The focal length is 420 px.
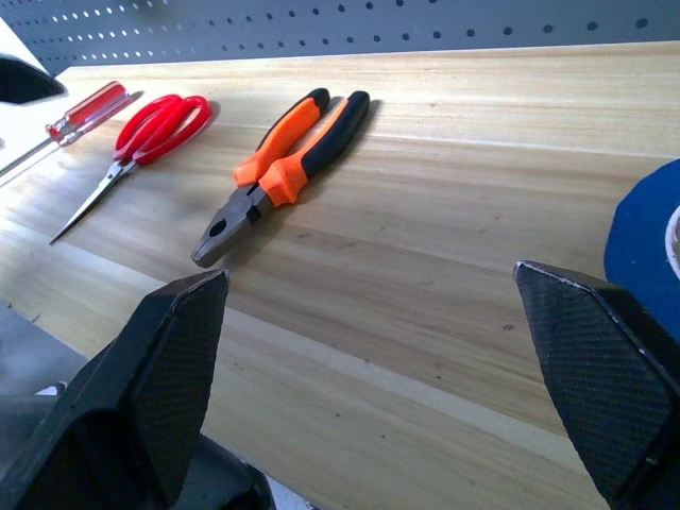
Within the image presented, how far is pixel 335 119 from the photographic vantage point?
0.890 ft

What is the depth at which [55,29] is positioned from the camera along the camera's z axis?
55.3 cm

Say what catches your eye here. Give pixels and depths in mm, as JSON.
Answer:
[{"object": "pliers", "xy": [282, 171], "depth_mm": 246}, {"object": "scissors", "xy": [160, 126], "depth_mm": 347}]

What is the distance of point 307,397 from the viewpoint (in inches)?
6.80

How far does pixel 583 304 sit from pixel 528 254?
110mm

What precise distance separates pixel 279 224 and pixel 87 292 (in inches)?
5.26

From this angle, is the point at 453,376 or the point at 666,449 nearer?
the point at 666,449

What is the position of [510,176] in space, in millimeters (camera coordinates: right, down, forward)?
(89, -40, 208)

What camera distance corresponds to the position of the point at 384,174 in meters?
0.24

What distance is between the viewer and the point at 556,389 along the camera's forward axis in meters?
0.08

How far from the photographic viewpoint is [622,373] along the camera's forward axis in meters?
0.07

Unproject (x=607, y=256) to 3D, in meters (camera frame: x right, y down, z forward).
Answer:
(0.110, 0.000, 0.164)

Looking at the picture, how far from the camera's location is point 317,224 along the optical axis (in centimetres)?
23.2

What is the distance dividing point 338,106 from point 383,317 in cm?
18.2

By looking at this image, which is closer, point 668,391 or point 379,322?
point 668,391

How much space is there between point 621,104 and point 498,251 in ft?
0.37

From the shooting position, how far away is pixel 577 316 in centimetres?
7.7

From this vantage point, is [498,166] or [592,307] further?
[498,166]
